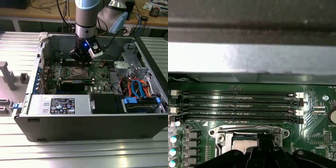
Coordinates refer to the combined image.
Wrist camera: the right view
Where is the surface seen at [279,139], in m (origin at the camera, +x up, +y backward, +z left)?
(-0.069, -0.170, -0.035)

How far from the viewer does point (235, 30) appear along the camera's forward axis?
0.031 meters

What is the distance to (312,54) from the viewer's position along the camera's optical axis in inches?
1.24

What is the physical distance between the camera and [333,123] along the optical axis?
17.2 centimetres

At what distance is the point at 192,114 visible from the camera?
177mm

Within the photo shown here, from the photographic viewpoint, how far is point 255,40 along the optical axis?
31 mm

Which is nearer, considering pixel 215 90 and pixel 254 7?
pixel 254 7

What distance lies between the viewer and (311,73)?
0.032 metres

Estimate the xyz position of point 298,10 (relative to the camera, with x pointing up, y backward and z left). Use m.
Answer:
(0.016, -0.030, -0.010)

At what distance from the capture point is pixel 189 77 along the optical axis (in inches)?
6.50

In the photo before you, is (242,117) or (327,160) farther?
(242,117)

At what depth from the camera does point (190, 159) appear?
0.168 m

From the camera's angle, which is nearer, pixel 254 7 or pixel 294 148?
pixel 254 7

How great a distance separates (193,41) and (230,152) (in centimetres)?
9.6

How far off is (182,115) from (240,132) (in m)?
0.074

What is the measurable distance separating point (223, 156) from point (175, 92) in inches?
4.02

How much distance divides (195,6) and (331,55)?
0.032 metres
